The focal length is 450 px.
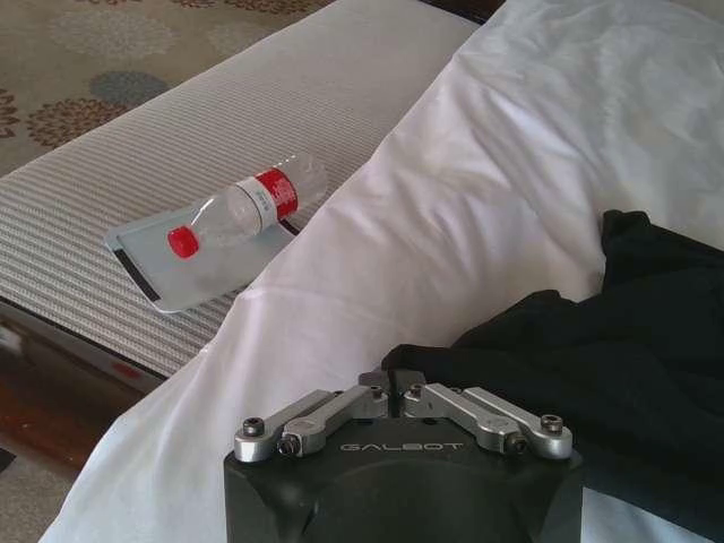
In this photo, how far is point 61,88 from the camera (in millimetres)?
1422

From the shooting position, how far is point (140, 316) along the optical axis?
432 mm

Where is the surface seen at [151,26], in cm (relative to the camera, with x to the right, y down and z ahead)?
(-86.9, -102.2, 181.1)

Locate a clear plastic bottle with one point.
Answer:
[244, 209]

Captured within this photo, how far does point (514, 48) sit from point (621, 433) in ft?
2.243

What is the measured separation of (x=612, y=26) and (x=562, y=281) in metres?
0.838

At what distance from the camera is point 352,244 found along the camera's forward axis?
30.4cm

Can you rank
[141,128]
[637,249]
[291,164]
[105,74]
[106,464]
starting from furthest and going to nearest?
1. [105,74]
2. [141,128]
3. [291,164]
4. [637,249]
5. [106,464]

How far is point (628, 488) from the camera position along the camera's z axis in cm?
20.6

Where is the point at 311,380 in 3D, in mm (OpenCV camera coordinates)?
(-26, 53, 225)

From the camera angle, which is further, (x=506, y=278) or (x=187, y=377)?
(x=506, y=278)

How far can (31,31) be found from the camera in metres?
1.574

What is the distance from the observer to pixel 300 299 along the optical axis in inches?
10.39

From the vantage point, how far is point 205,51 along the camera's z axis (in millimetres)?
1787

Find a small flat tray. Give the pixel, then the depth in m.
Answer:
[182,265], 0.472 m

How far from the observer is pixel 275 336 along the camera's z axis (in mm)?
245

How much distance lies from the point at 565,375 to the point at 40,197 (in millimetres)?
566

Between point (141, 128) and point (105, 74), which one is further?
point (105, 74)

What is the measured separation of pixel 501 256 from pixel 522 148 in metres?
0.184
